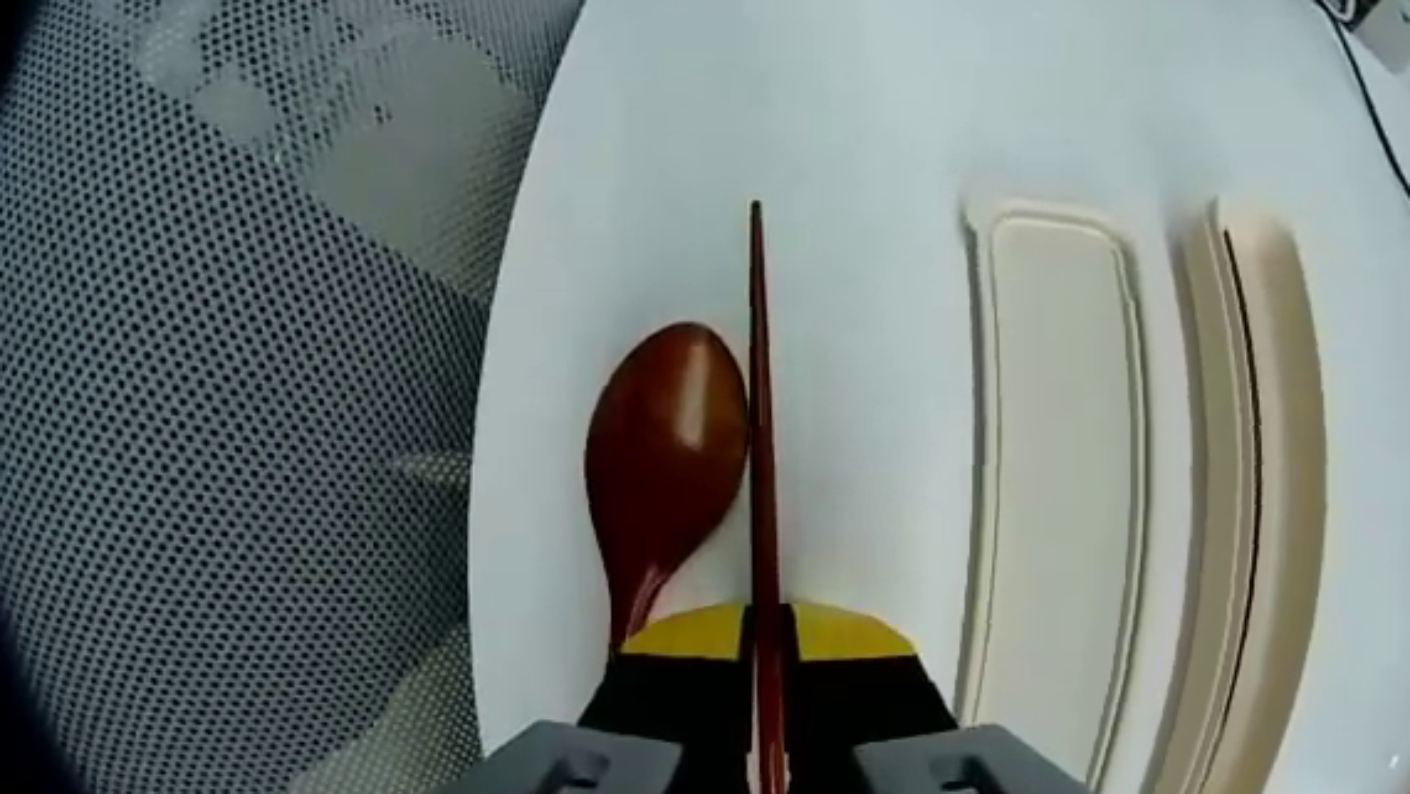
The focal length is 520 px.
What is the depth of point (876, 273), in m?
0.141
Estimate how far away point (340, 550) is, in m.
0.115
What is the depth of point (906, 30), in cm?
16.0
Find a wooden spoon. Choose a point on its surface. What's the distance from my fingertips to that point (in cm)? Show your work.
Where the fingertips would meet: at (799, 585), depth ≈ 12.8 cm
Wooden spoon: at (666, 436), depth ≈ 12.3 cm
Ahead = object depth - fingertip depth = 12.3 - 12.8 = -0.5 cm
Right of the fingertips ≈ -3.3 cm
Down from the fingertips ≈ -4.0 cm
Total distance = √(ahead² + right² + down²) = √((-0.5)² + (-3.3)² + (-4.0)²) = 5.2 cm
